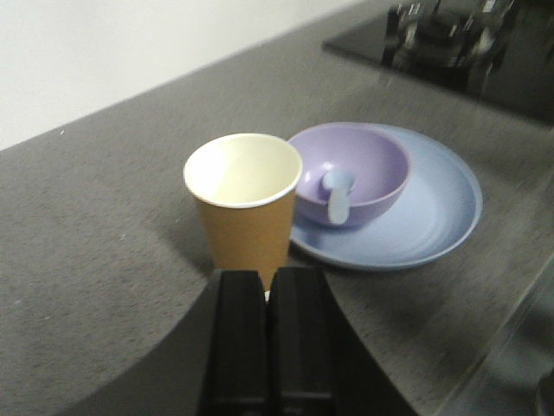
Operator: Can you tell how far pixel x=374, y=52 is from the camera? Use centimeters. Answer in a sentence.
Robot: The distance from the camera to pixel x=374, y=52 is 74.7 cm.
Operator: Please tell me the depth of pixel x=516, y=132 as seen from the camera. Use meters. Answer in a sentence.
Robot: Looking through the camera, pixel x=516, y=132 is about 0.560 m away.
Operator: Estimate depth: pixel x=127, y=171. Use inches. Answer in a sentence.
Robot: The distance from the camera to pixel x=127, y=171 is 21.3 in.
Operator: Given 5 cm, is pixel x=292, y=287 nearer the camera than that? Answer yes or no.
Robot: No
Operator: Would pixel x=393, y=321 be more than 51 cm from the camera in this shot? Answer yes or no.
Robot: No
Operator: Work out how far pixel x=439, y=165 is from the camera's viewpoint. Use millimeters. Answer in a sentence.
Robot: Pixel x=439, y=165 lies at roughly 486 mm from the camera.
